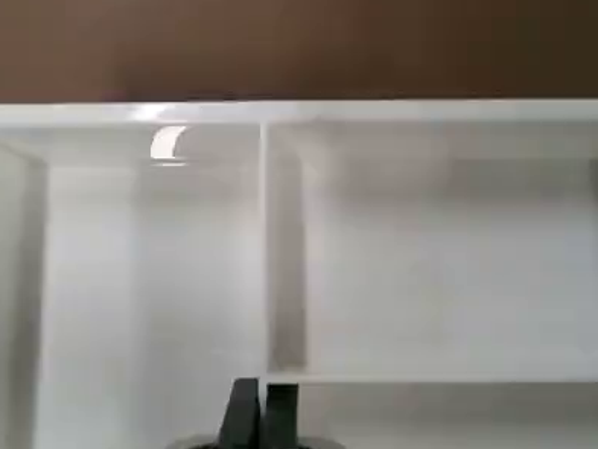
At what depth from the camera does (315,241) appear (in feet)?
0.603

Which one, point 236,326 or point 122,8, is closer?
point 236,326

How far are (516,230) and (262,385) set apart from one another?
0.091 m

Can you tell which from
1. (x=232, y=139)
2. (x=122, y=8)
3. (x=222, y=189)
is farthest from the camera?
(x=122, y=8)

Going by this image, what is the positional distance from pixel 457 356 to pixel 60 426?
0.407 ft

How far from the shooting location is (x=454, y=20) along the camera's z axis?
251 mm

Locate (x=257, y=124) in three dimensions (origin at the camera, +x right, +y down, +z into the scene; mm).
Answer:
(-11, -26, 155)

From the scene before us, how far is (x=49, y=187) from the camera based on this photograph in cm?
18.9

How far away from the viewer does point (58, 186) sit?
19.0 cm

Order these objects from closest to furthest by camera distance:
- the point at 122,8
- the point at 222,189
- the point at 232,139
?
the point at 232,139 < the point at 222,189 < the point at 122,8

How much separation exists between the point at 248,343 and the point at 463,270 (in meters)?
0.070

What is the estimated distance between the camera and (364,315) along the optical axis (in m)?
0.182

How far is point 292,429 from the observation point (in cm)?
12.5

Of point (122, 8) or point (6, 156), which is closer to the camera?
point (6, 156)

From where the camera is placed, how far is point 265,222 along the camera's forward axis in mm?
174

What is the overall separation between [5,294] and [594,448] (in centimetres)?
18.2

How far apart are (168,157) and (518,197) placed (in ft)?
0.357

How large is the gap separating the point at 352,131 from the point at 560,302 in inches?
3.35

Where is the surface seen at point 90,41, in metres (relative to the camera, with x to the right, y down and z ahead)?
(-0.088, -0.077, 0.247)

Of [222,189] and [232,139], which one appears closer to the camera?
[232,139]

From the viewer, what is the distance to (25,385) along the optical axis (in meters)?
0.180

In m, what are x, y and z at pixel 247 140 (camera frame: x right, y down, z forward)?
(-0.015, -0.024, 0.167)

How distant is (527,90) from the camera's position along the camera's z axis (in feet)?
0.819
